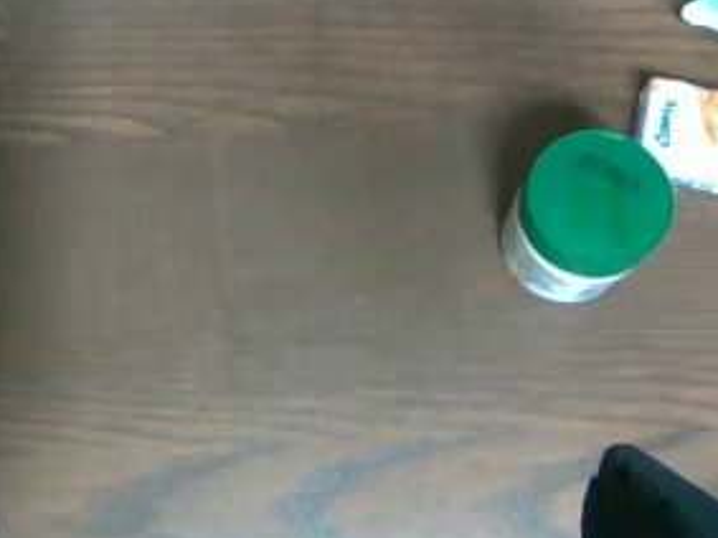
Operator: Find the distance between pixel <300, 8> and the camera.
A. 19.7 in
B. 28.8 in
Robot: A
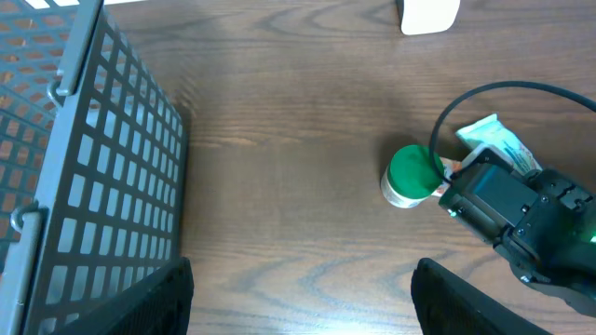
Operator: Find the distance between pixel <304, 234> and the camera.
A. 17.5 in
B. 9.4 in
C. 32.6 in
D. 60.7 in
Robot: A
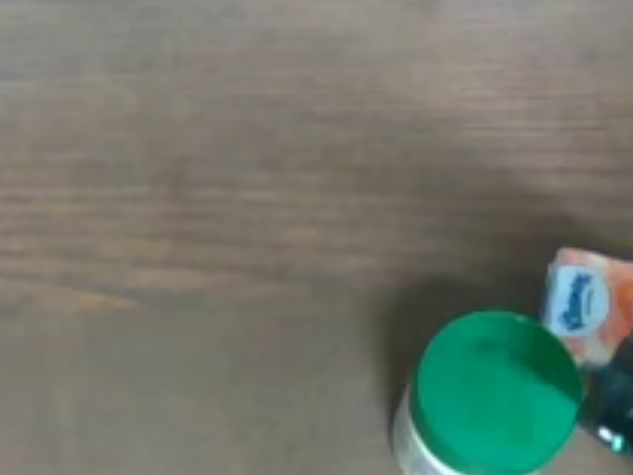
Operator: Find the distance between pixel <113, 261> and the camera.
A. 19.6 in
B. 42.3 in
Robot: A
